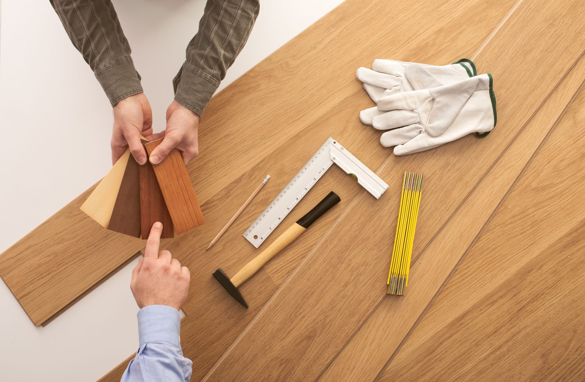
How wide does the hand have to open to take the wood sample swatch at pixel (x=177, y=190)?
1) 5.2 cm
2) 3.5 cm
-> 1)
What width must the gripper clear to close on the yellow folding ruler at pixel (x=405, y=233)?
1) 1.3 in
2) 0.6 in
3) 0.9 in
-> 1)
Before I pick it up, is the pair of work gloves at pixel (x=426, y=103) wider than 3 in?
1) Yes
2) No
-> 1)
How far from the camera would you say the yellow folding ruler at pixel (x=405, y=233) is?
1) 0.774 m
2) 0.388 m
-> 1)
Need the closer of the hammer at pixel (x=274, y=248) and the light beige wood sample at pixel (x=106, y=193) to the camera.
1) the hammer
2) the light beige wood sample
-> 2)
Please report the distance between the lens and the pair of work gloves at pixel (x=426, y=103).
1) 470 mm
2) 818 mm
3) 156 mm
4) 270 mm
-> 2)
